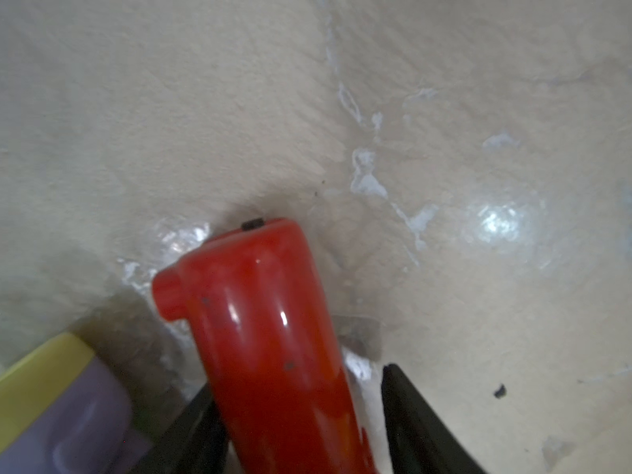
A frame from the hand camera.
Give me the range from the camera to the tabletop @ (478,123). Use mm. 89 mm.
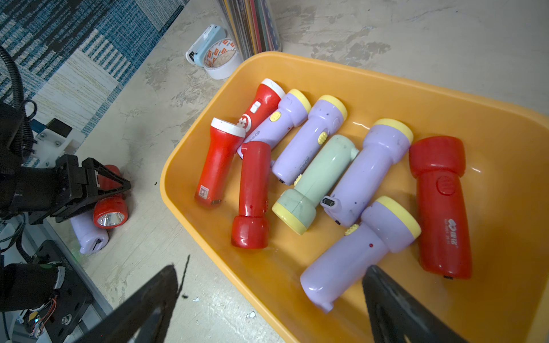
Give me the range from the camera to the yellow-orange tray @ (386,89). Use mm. 216 mm.
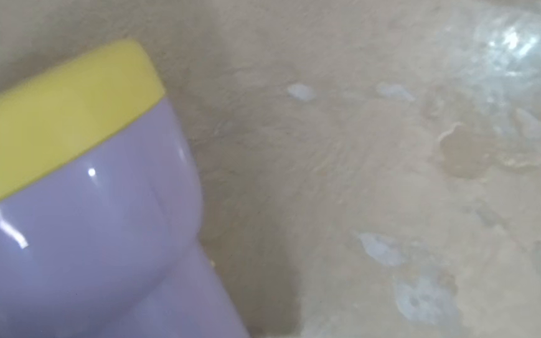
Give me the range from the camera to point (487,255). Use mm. 117 mm.
